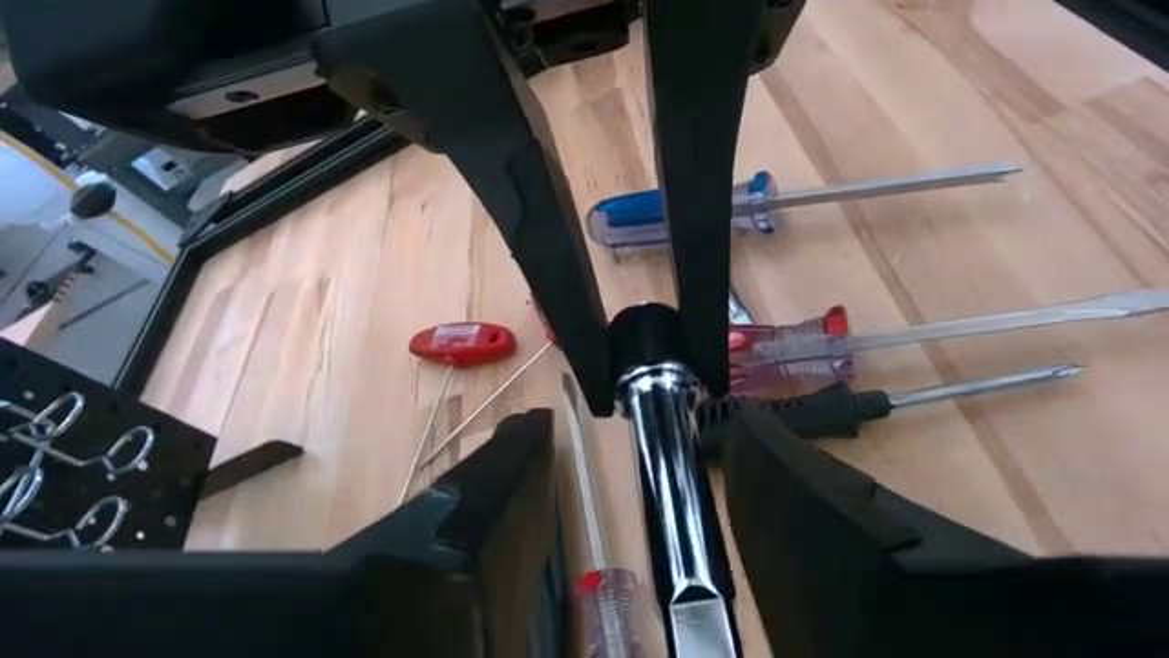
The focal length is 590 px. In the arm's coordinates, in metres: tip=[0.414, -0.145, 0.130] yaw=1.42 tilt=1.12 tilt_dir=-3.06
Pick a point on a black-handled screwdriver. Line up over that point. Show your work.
Black-handled screwdriver: at (826, 413)
Spot straight below the gripper: (643, 437)
Offset right in the image ≈ 0.032 m
Offset up in the image ≈ 0.064 m
Image right, in the arm's axes = (cos(yaw), sin(yaw)) = (cos(1.42), sin(1.42)) = (0.150, 0.989)
Image up, in the arm's axes = (-sin(yaw), cos(yaw)) = (-0.989, 0.150)
Move = offset right · image right + offset up · image up = 0.032 · (0.150, 0.989) + 0.064 · (-0.989, 0.150) = (-0.058, 0.041) m
Target = tip + move = (0.414, -0.145) + (-0.058, 0.041) = (0.356, -0.104) m
Length of the move = √((-0.058)² + 0.041²) = 0.071 m
Lined up already (within 0.02 m)? 0.071 ≥ 0.02, so no
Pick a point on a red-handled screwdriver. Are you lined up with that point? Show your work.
Red-handled screwdriver: at (464, 346)
Spot straight below the gripper: (643, 437)
Offset right in the image ≈ -0.144 m
Offset up in the image ≈ 0.160 m
Image right, in the arm's axes = (cos(yaw), sin(yaw)) = (cos(1.42), sin(1.42)) = (0.150, 0.989)
Image up, in the arm's axes = (-sin(yaw), cos(yaw)) = (-0.989, 0.150)
Move = offset right · image right + offset up · image up = -0.144 · (0.150, 0.989) + 0.160 · (-0.989, 0.150) = (-0.180, -0.118) m
Target = tip + move = (0.414, -0.145) + (-0.180, -0.118) = (0.234, -0.263) m
Length of the move = √((-0.180)² + (-0.118)²) = 0.215 m
Lined up (within 0.02 m)? 0.215 ≥ 0.02, so no
